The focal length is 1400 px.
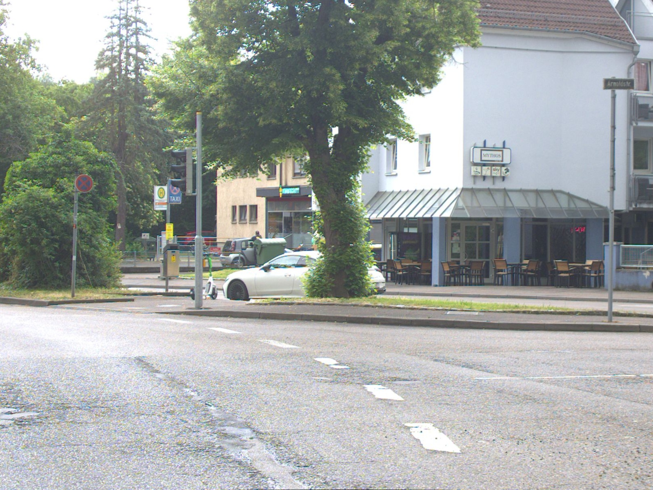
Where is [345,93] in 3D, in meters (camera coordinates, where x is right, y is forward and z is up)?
(0.39, 28.60, 3.08)

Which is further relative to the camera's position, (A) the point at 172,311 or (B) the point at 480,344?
(A) the point at 172,311

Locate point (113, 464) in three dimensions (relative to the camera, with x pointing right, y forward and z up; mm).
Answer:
(-1419, 9313, -1446)

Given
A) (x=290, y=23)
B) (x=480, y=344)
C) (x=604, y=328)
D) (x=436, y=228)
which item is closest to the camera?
(x=480, y=344)

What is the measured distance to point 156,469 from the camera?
9.08 m

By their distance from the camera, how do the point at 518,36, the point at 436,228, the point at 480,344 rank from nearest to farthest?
the point at 480,344 → the point at 518,36 → the point at 436,228

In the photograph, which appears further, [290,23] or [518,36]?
[518,36]

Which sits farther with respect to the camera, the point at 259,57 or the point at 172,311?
the point at 259,57

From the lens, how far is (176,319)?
1023 inches

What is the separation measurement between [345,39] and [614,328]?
9.19m

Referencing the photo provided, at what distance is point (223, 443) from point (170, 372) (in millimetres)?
5213

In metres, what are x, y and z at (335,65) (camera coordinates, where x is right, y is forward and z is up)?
(0.19, 28.80, 3.68)

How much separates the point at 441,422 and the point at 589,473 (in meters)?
2.52

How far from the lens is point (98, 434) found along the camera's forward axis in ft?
34.9

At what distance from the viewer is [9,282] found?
1462 inches

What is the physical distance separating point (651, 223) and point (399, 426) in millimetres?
42495

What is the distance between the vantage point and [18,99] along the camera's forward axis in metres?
79.4

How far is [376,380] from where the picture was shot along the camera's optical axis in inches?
585

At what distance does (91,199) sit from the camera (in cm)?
3639

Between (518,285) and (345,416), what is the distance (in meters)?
34.8

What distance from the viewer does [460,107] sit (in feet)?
159

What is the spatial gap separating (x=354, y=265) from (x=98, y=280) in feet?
30.2

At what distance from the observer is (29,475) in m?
8.85
